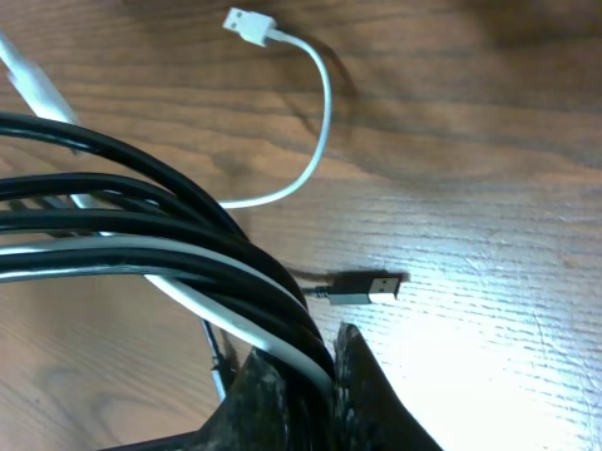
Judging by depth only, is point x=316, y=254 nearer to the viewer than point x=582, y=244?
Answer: no
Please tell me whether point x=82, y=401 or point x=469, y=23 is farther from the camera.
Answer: point x=82, y=401
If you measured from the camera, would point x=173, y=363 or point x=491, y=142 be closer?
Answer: point x=491, y=142
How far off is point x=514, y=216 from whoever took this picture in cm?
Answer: 16.2 centimetres
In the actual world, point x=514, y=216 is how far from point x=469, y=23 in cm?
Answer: 7.9 centimetres
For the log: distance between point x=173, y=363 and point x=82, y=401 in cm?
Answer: 15.4 centimetres
